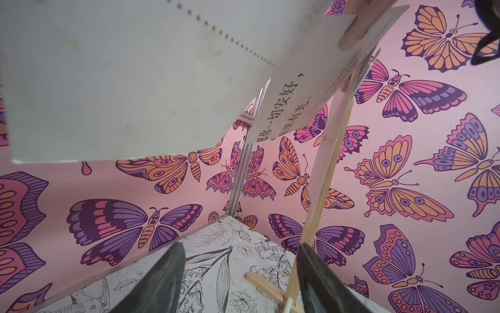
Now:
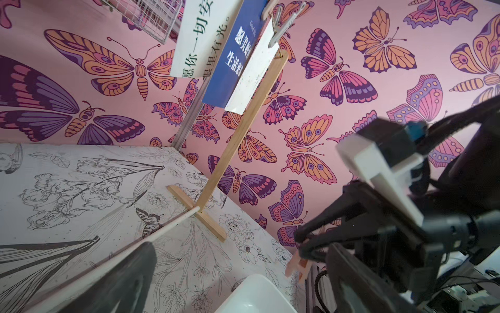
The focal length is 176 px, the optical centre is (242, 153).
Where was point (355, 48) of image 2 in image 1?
[408, 54]
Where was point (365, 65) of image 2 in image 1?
[431, 67]
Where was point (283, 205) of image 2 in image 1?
[383, 260]
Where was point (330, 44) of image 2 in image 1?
[374, 62]
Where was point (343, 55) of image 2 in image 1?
[395, 66]
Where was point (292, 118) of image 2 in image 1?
[357, 151]
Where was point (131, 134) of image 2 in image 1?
[191, 219]
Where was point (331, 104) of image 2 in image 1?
[403, 123]
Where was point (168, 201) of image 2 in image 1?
[254, 299]
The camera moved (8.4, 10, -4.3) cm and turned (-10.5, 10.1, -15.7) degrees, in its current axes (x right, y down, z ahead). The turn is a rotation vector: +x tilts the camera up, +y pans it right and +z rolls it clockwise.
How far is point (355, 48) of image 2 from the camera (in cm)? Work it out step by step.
Match in image 1: (408, 54)
Lens distortion: small, but non-square pixels can throw off triangulation
Depth by eye ~ 61.5 cm
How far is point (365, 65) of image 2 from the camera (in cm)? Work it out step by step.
Match in image 1: (431, 67)
Lens distortion: small, but non-square pixels can throw off triangulation
Depth by eye ~ 60.6 cm
